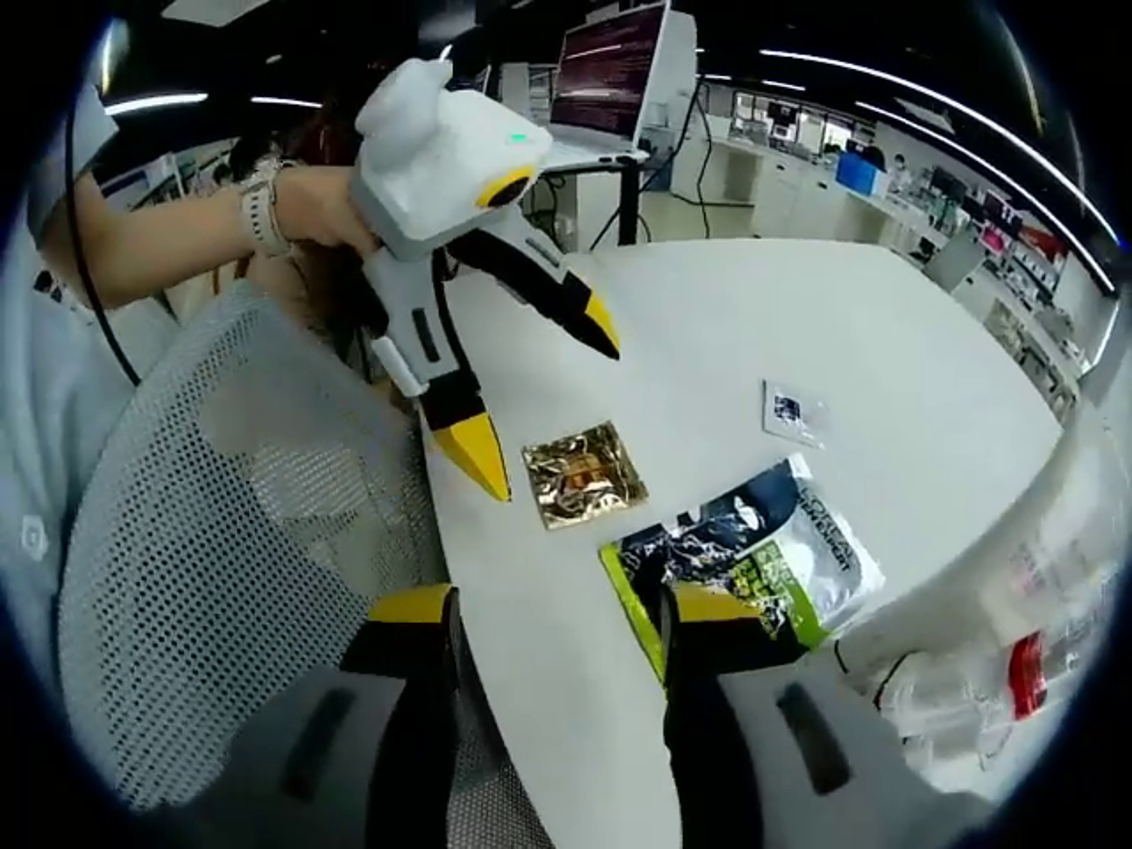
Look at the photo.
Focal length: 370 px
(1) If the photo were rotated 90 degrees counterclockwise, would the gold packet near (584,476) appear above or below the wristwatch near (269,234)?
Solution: above
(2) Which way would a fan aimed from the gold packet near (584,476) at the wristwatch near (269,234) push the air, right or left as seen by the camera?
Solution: left
